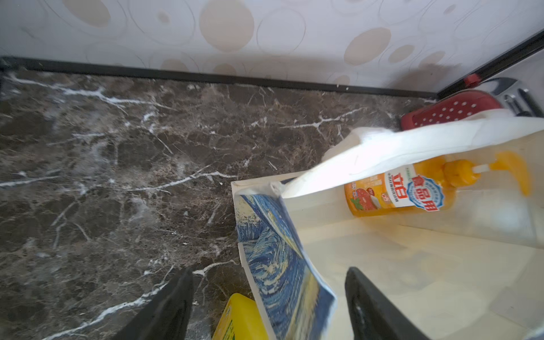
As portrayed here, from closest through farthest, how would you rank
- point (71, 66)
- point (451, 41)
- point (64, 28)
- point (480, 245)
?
1. point (480, 245)
2. point (64, 28)
3. point (71, 66)
4. point (451, 41)

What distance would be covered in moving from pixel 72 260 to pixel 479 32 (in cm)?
94.6

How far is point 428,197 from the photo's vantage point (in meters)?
0.29

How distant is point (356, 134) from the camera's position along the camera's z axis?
0.512 feet

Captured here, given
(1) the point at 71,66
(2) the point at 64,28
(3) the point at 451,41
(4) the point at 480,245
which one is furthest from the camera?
(3) the point at 451,41

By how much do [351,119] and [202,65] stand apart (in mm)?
401

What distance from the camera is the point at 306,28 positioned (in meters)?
0.40

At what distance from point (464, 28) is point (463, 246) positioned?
1.559ft

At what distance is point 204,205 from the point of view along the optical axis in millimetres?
370

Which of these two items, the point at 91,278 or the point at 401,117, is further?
the point at 401,117

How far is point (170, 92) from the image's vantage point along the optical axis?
403 mm

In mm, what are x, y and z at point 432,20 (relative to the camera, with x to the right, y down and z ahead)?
(351, -306, 421)

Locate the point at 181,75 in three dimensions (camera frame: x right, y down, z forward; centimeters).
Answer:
(-20.7, -20.1, 43.2)

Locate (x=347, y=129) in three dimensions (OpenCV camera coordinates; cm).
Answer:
(20.2, -10.2, 51.6)

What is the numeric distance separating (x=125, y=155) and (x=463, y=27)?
77.7 cm

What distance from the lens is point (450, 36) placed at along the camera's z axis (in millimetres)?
470

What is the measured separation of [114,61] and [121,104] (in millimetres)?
102

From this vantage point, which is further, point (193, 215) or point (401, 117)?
point (401, 117)

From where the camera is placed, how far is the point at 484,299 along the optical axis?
21.9cm

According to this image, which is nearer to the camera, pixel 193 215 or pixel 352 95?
pixel 193 215

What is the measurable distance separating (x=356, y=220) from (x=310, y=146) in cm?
19.1

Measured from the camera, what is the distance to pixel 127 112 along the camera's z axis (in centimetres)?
37.0

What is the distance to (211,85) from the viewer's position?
0.43 metres
